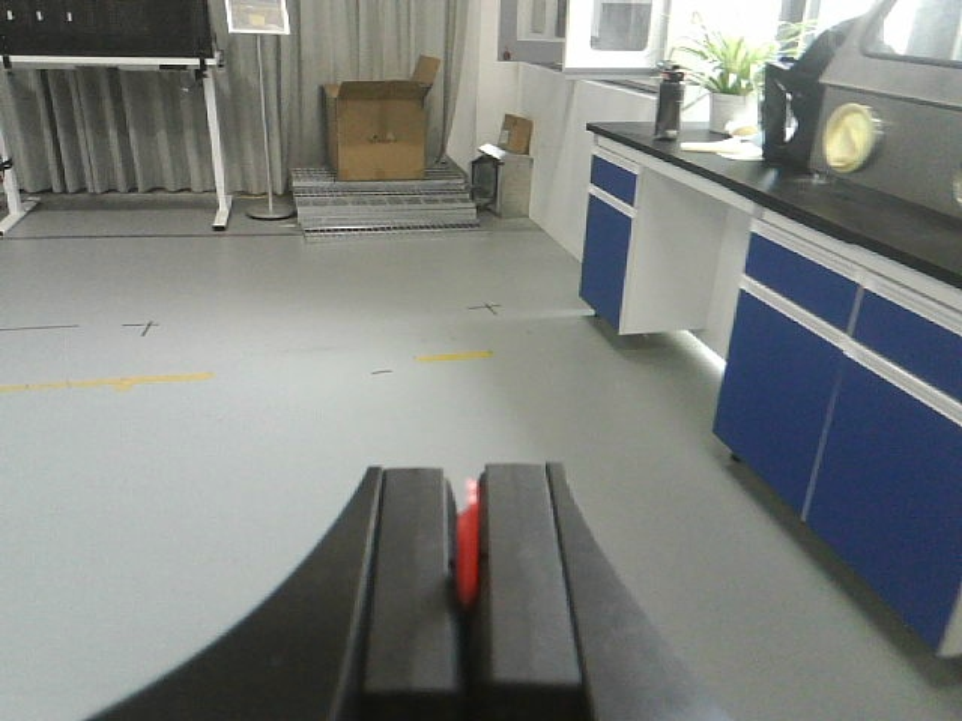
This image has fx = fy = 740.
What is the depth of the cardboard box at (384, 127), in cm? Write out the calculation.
True size ≈ 51.7 cm
Edge pixels: (382, 82), (387, 180)
Size in pixels = √((387 − 382)² + (180 − 82)²) = 98 px
Distance from the camera = focal length × true size / size in pixels = 740 × 51.7 / 98 = 390.4 cm
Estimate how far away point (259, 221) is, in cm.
397.6
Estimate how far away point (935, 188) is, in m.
1.452
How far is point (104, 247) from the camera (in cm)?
346.7
